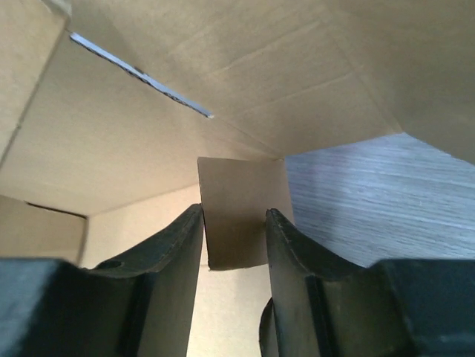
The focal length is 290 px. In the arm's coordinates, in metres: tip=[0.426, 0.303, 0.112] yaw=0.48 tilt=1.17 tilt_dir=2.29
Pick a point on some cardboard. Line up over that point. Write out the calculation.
Cardboard: pixel (240, 190)
Spot straight below the gripper: (236, 213)
Gap right in the picture ≈ 0.000 m
Gap up in the picture ≈ 0.013 m
Picture right, in the arm's axes = (cos(yaw), sin(yaw)) = (cos(0.48), sin(0.48)) = (0.887, 0.462)
Picture up, in the arm's axes = (-sin(yaw), cos(yaw)) = (-0.462, 0.887)
Move = gap right · picture right + gap up · picture up = 0.000 · (0.887, 0.462) + 0.013 · (-0.462, 0.887) = (-0.006, 0.012) m
Target = tip + move = (0.426, 0.303) + (-0.006, 0.012) = (0.420, 0.315) m
Length of the move = √((-0.006)² + 0.012²) = 0.013 m
Already lined up (within 0.02 m)? 0.013 < 0.02, so yes
